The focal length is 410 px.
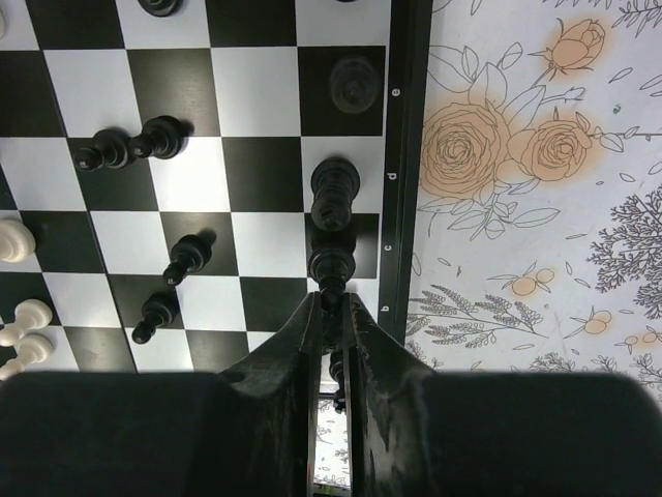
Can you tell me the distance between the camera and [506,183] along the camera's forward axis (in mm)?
179

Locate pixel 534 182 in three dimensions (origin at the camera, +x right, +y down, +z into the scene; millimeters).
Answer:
(88, -31, 178)

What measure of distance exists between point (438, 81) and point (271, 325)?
0.435 ft

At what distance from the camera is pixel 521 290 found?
203 millimetres

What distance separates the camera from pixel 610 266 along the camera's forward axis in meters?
0.194

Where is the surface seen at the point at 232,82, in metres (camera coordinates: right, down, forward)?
(-0.038, -0.063, 0.150)

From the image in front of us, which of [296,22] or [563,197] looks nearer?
[296,22]

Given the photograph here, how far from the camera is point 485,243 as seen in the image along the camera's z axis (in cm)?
19.2

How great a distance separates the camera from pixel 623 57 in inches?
6.10

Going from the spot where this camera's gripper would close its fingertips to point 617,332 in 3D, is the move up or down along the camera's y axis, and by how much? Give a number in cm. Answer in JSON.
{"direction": "down", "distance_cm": 2.3}

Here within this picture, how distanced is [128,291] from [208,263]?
4.5cm

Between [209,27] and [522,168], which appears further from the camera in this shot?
[522,168]

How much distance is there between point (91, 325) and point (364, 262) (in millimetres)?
143

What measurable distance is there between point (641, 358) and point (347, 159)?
196mm

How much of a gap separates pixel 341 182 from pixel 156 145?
6.9 centimetres

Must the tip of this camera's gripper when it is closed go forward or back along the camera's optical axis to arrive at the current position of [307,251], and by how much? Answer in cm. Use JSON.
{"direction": "forward", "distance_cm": 3.1}

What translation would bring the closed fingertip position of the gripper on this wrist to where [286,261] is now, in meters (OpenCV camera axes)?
(-0.020, -0.016, 0.033)

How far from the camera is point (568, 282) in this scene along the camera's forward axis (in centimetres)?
19.9

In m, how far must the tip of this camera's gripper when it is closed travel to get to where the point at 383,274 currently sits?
0.042

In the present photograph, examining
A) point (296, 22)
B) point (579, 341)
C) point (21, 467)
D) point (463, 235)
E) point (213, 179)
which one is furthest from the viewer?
point (579, 341)

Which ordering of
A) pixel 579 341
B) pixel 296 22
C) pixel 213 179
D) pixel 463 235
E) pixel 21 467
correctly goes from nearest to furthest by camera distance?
pixel 21 467 → pixel 296 22 → pixel 213 179 → pixel 463 235 → pixel 579 341

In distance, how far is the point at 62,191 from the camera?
0.173 meters

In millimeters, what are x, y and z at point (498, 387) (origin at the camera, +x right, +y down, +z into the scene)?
(13, 11, 33)

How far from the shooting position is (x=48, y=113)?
0.159 m

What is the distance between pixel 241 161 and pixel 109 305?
0.341 ft

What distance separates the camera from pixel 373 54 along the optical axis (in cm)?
14.4

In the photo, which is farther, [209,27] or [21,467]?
[209,27]
